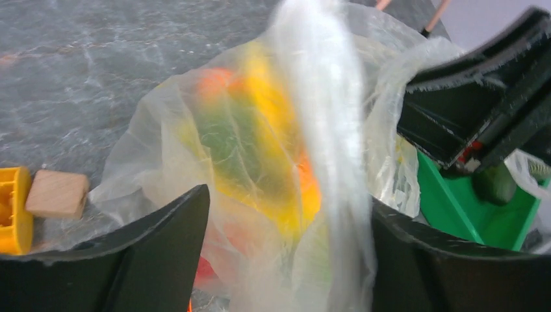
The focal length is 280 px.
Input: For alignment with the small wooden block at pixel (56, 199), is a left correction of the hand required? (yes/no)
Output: Yes
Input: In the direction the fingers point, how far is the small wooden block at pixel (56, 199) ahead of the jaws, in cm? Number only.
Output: 2.5
